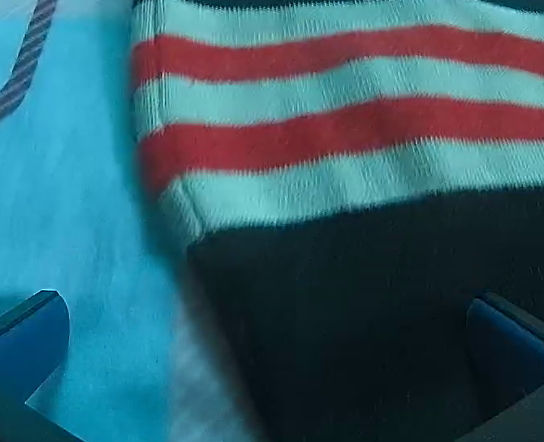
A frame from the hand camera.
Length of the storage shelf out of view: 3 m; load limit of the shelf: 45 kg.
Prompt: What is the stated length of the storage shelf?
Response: The stated length of the storage shelf is 3 m.

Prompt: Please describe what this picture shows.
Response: The picture shows a close view of a dark fabric item with a ribbed band of red and pale stripes, lying beside a bright blue surface, with parts of a gripper at the lower left and right edges.

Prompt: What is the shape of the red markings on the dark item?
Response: Long, narrow bands

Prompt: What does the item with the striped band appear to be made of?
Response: It appears to be made of knitted fabric.

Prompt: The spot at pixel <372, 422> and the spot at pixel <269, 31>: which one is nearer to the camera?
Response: spot at pixel <372, 422>

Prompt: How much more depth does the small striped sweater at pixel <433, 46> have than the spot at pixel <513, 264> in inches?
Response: 1.4

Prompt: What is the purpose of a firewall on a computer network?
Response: A firewall monitors network traffic and blocks connections that are not permitted.

